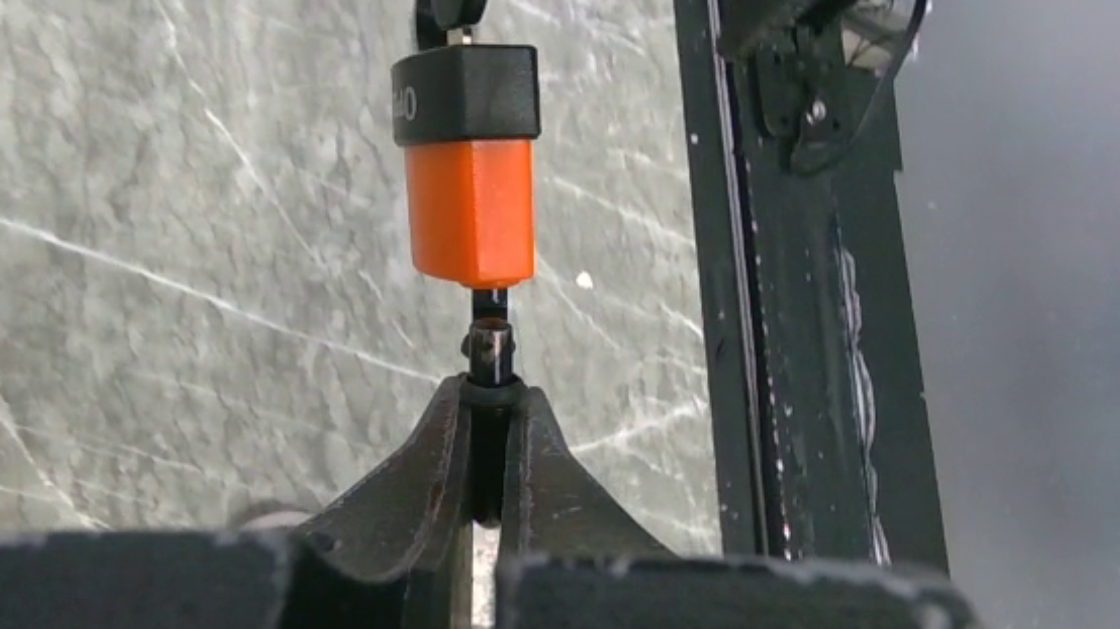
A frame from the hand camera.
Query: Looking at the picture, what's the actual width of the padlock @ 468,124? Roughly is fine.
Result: about 2 cm
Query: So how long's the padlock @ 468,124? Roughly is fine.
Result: about 4 cm
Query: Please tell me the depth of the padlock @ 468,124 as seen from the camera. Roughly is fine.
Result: about 13 cm
